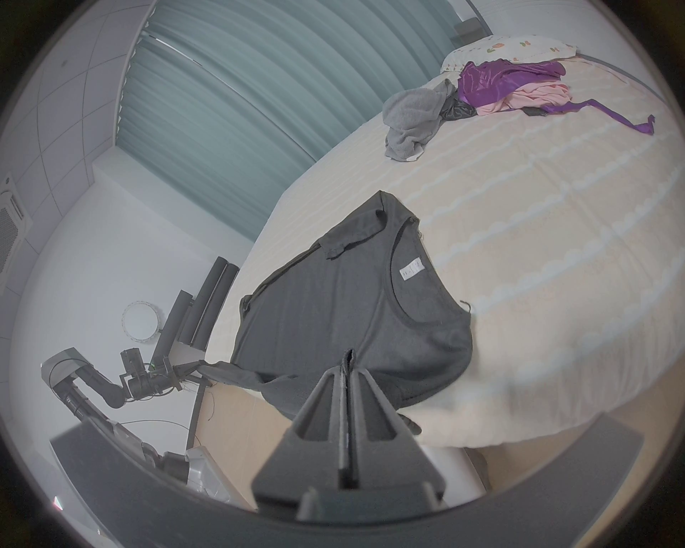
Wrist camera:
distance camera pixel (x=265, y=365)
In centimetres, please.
35.3 centimetres
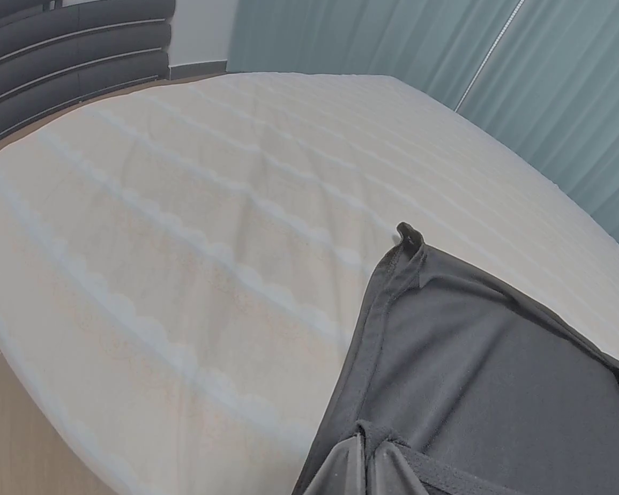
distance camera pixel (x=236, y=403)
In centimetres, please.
14.6 centimetres
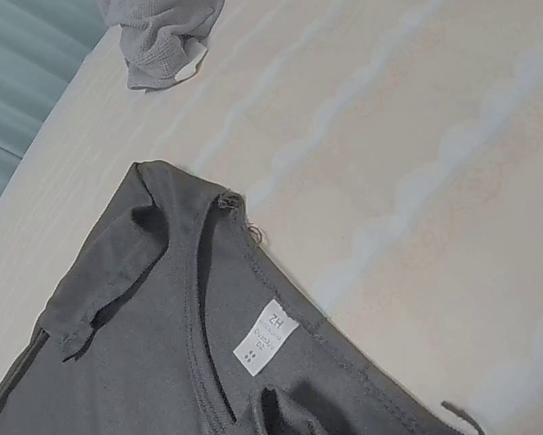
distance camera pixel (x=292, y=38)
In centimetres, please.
27.1 centimetres
